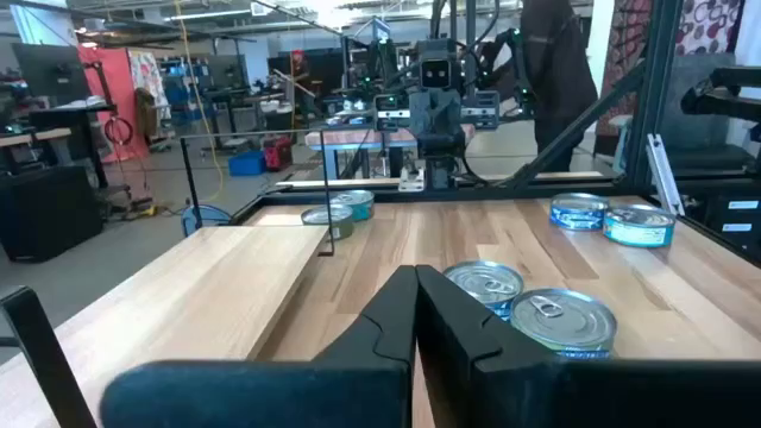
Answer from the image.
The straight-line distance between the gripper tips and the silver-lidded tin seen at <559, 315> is 28 centimetres.
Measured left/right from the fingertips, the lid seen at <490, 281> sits 10 centimetres to the right.
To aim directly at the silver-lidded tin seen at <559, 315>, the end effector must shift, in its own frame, down.
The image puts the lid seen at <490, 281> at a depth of 41 centimetres.
